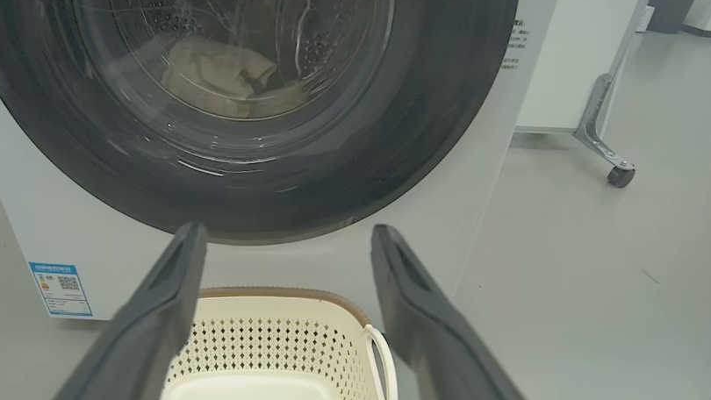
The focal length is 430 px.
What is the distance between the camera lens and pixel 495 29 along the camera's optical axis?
369mm

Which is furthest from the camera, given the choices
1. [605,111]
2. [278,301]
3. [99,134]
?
[605,111]

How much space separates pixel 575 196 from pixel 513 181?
0.142 metres

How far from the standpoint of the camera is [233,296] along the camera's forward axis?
542 millimetres

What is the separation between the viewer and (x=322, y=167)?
454 millimetres

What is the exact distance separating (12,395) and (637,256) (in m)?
1.121

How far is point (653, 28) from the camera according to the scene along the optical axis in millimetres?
3098

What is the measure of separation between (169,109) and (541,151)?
1.144m

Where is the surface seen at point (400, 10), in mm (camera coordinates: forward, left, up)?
(393, -41, 173)

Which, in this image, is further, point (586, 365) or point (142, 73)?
point (586, 365)

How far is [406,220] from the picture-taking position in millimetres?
541

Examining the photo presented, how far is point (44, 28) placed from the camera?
34.9 centimetres

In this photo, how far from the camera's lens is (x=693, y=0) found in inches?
114.49

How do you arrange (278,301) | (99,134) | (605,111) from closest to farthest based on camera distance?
(99,134) < (278,301) < (605,111)

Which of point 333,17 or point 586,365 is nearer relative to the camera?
point 333,17

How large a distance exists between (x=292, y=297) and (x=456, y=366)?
0.502 m

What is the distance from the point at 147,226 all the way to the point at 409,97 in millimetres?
350

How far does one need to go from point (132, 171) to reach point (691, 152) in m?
1.597

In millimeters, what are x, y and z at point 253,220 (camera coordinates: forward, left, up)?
(457, 111, -23)

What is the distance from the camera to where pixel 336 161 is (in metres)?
0.452

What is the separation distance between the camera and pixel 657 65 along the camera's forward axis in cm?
230.9

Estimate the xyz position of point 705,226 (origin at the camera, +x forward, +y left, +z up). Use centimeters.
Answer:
(108.2, -78.5, -5.9)

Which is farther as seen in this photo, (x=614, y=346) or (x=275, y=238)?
(x=614, y=346)
